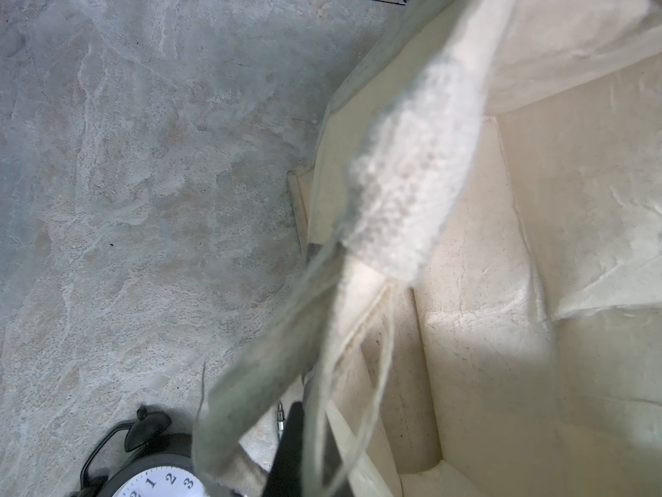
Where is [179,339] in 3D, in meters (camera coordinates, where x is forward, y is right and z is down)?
(0.258, -0.150, 0.084)

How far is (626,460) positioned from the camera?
0.20m

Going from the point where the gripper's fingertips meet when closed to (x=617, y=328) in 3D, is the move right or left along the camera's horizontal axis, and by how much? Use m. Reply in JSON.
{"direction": "right", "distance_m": 0.214}

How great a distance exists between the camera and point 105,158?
0.28 metres

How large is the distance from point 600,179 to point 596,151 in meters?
0.02

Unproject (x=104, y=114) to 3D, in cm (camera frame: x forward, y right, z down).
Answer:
(29.3, -25.7, -14.2)

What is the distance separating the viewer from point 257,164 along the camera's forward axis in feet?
1.08

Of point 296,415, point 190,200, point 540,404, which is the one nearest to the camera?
point 296,415

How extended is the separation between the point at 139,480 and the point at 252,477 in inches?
7.46

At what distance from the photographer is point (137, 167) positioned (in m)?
0.29

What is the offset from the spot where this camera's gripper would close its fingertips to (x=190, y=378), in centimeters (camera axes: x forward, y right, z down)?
(16.0, -12.6, 6.4)

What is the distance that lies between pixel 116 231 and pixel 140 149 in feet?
0.30

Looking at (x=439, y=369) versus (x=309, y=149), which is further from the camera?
(x=309, y=149)

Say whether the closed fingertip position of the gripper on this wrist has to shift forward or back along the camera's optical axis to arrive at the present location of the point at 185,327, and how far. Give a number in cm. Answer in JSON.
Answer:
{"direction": "forward", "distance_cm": 17.0}

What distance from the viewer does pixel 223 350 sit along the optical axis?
267 millimetres

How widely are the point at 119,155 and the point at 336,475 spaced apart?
35.5 cm

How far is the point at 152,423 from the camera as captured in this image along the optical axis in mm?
226

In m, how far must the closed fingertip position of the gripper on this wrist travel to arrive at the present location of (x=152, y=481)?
0.21

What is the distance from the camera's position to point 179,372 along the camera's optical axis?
251 millimetres

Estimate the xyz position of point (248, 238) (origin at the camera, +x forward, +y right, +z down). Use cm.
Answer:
(30.3, -9.4, -1.0)

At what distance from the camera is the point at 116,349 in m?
0.24

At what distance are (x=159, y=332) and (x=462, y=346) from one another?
0.30 meters

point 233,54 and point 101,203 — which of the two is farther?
point 233,54

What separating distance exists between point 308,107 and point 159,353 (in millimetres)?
322

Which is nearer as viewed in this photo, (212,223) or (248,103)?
(212,223)

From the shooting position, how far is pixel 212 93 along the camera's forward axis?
1.105ft

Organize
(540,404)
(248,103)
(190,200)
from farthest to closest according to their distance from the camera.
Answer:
1. (248,103)
2. (190,200)
3. (540,404)
